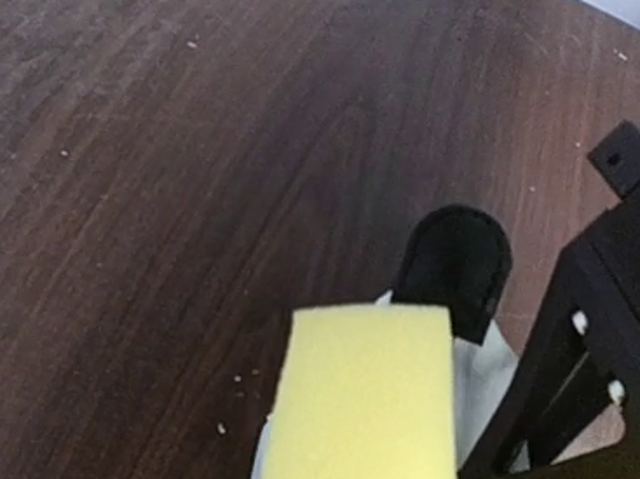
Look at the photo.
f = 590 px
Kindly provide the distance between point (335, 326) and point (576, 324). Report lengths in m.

0.070 m

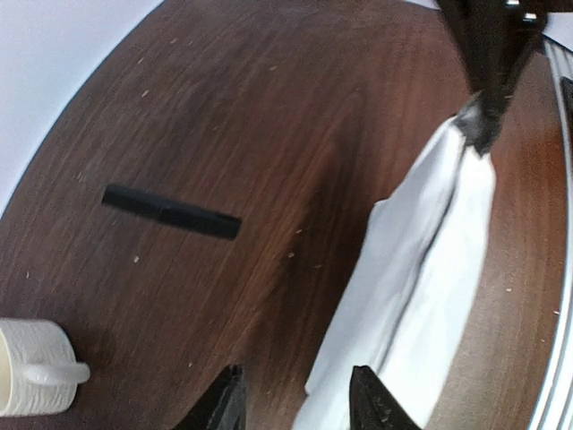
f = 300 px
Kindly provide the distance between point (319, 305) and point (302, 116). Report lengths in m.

0.190 m

